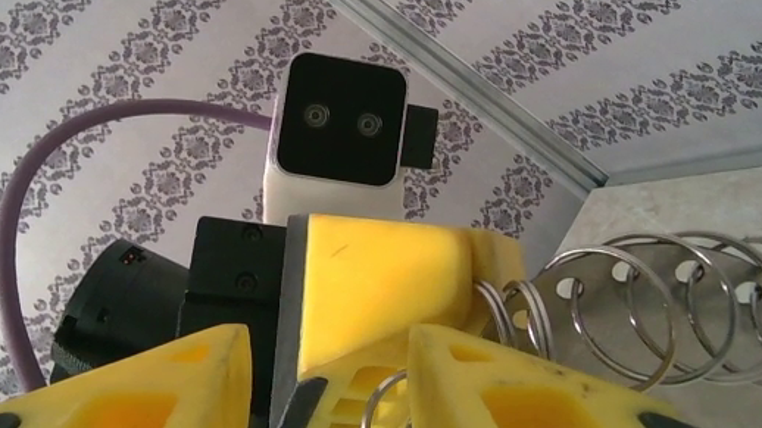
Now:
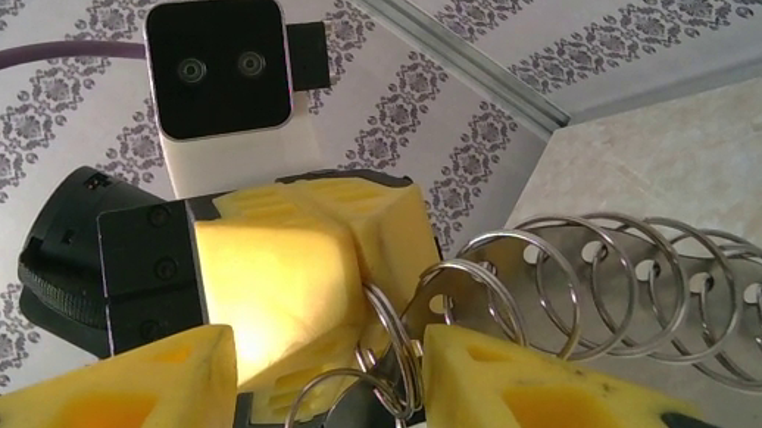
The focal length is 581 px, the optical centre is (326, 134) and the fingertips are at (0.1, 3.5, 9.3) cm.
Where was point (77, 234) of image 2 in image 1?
[112, 313]
